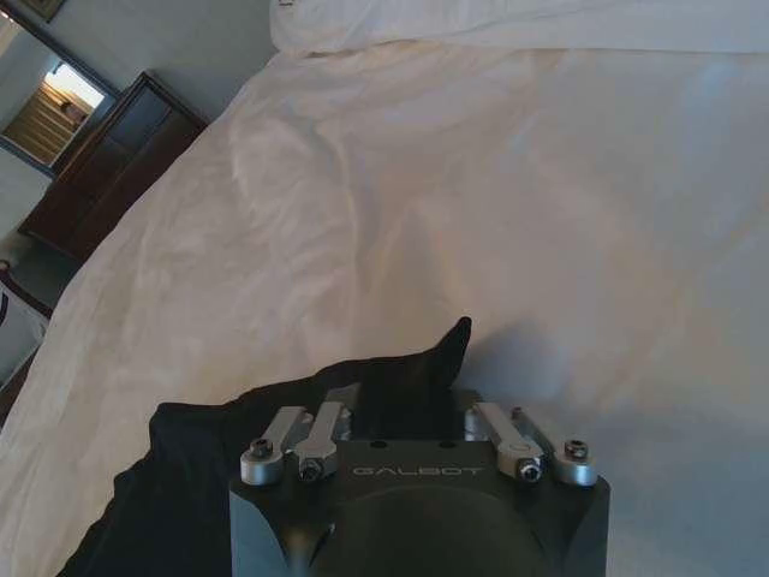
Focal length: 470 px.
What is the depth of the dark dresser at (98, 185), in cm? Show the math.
True size ≈ 113.1 cm
Opposite edges: (48, 244), (174, 99)
Size in pixels = √((174 − 48)² + (244 − 99)²) = 192 px
Depth = focal length × true size / size in pixels = 470 × 113.1 / 192 = 276.9 cm
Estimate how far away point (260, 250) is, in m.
0.493
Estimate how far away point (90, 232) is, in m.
2.792
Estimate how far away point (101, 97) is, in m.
2.890
